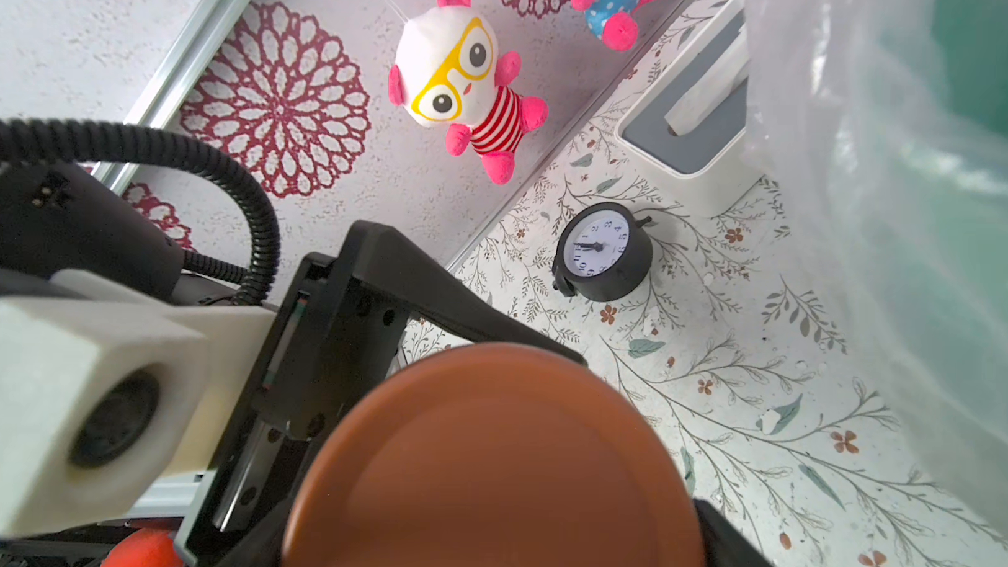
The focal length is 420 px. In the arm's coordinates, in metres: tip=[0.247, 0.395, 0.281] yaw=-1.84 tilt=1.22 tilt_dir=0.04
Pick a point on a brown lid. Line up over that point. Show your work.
Brown lid: at (493, 537)
Spot straight below the gripper: (497, 527)
Gap right in the image ≈ 0.011 m
Gap up in the image ≈ -0.004 m
Image right, in the arm's axes = (cos(yaw), sin(yaw)) = (cos(-1.84), sin(-1.84)) = (-0.266, -0.964)
Image up, in the arm's axes = (-sin(yaw), cos(yaw)) = (0.964, -0.266)
Move = gap right · image right + gap up · image up = 0.011 · (-0.266, -0.964) + (-0.004) · (0.964, -0.266) = (-0.007, -0.010) m
Target = tip + move = (0.247, 0.395) + (-0.007, -0.010) = (0.240, 0.385) m
Distance to move = √((-0.007)² + (-0.010)²) = 0.012 m
Lined up before the move (within 0.02 m)? 0.012 < 0.02, so yes
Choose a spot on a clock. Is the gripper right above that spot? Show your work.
Clock: at (605, 245)
Spot straight below the gripper: (497, 527)
Gap right in the image ≈ -0.041 m, ignoring height (the point only appears right of the landing spot because of the viewpoint)
Gap up in the image ≈ 0.262 m
Image right, in the arm's axes = (cos(yaw), sin(yaw)) = (cos(-1.84), sin(-1.84)) = (-0.266, -0.964)
Image up, in the arm's axes = (-sin(yaw), cos(yaw)) = (0.964, -0.266)
Move = gap right · image right + gap up · image up = -0.041 · (-0.266, -0.964) + 0.262 · (0.964, -0.266) = (0.263, -0.030) m
Target = tip + move = (0.247, 0.395) + (0.263, -0.030) = (0.510, 0.365) m
Distance to move = √(0.263² + (-0.030)²) = 0.265 m
Lined up (within 0.02 m)? 0.265 ≥ 0.02, so no
